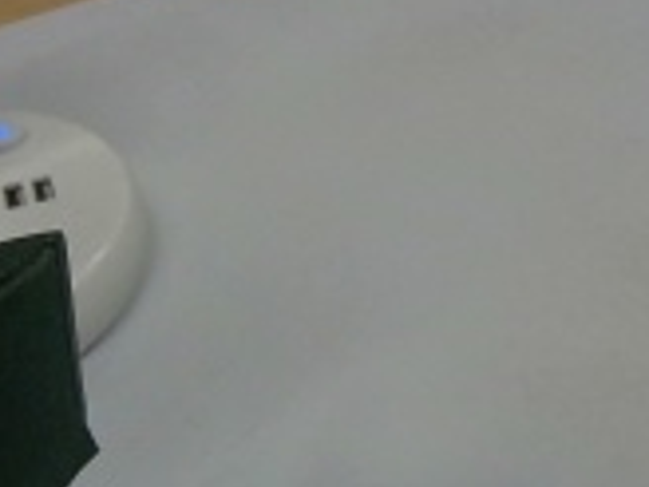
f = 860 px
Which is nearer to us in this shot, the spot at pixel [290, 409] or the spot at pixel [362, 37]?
the spot at pixel [290, 409]
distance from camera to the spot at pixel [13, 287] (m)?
0.080 metres
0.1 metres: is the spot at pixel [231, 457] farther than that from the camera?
yes
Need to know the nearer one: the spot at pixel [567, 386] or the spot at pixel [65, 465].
the spot at pixel [65, 465]
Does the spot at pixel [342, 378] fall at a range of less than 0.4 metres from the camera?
yes
